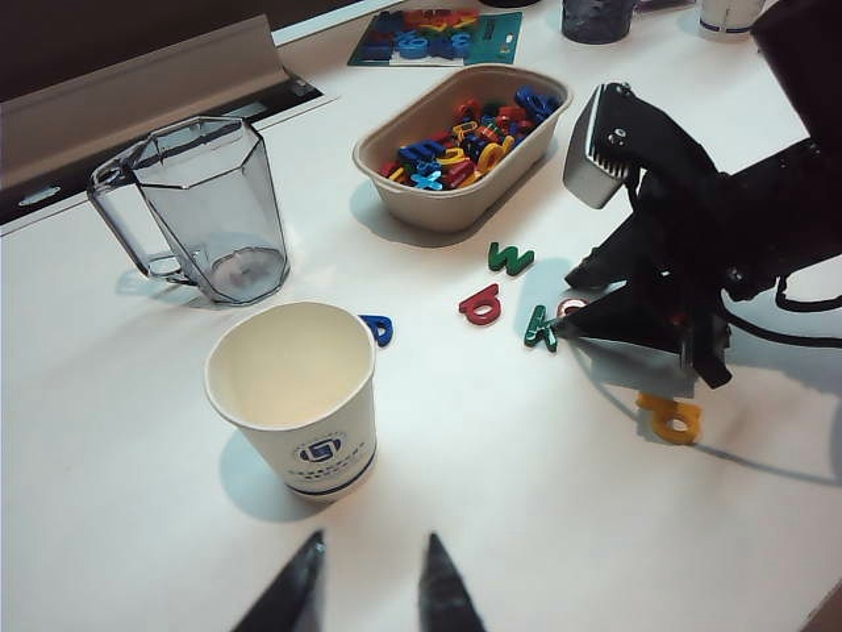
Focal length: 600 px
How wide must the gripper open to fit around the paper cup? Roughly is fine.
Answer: Around 0.10 m, I'd say.
